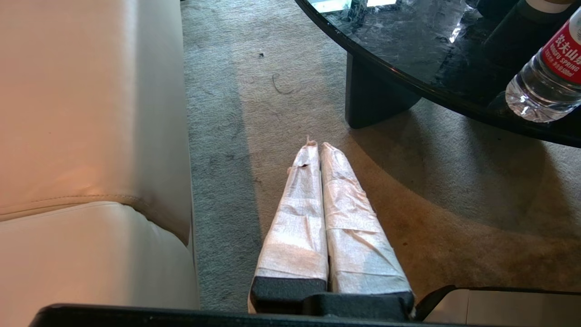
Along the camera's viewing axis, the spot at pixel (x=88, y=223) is 12.0 in out.
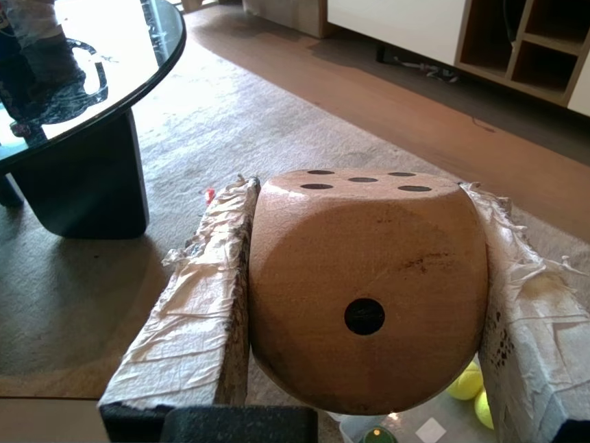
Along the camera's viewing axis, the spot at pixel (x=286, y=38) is 78.7 in out.
